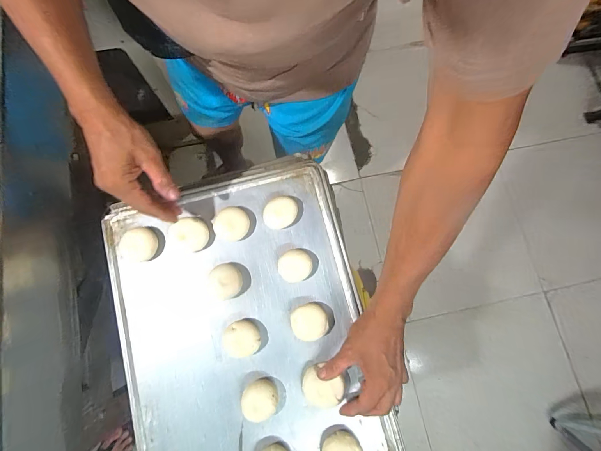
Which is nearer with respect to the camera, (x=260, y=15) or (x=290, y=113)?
(x=260, y=15)

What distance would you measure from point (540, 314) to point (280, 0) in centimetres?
133.8

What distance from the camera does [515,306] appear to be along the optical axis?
1.106 metres

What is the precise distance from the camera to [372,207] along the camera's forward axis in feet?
3.860

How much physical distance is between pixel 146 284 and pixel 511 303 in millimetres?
1253

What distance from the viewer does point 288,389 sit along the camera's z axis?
0.410 meters

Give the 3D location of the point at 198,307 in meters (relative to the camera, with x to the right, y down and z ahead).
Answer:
(-0.148, 0.119, 0.425)

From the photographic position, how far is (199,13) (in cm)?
25.7

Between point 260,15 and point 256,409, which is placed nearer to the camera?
point 260,15

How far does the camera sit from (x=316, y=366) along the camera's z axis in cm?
40.2

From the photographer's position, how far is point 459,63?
0.183m

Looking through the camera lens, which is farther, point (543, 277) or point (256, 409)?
point (543, 277)

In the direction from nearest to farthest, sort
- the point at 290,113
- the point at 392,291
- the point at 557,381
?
the point at 392,291, the point at 290,113, the point at 557,381

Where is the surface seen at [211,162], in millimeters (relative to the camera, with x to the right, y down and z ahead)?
(-370, -262, 1215)

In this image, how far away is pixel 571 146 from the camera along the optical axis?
1358 mm

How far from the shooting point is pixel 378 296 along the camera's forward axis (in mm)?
351

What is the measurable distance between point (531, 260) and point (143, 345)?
130.4cm

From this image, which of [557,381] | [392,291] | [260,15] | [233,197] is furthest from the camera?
[557,381]

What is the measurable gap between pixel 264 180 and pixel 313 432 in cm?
36.5

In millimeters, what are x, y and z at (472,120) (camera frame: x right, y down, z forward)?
(134, -82, 229)

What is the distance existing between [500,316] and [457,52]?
1.235 m

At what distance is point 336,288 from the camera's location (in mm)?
434

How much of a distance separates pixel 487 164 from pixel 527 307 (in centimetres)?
114.8
